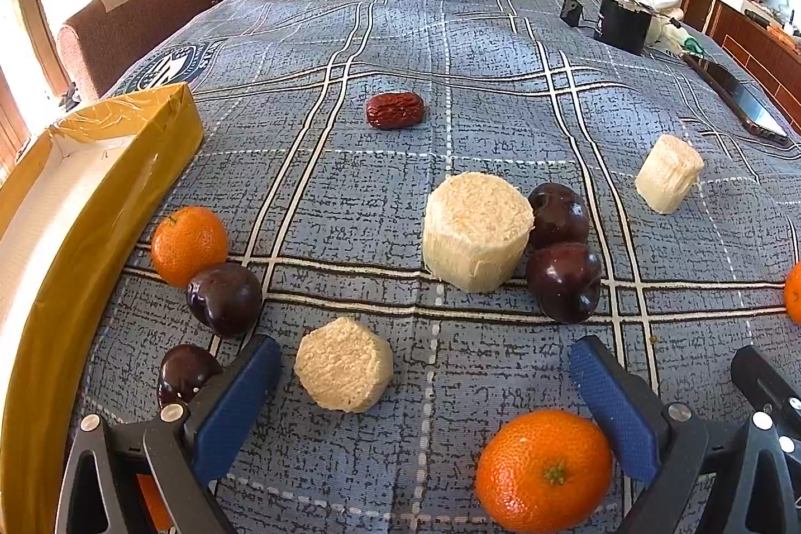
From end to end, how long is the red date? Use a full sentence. The span of the red date along its longest direction is 3.1 cm.
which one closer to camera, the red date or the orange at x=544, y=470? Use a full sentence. Of the red date and the orange at x=544, y=470, the lower depth value goes to the orange.
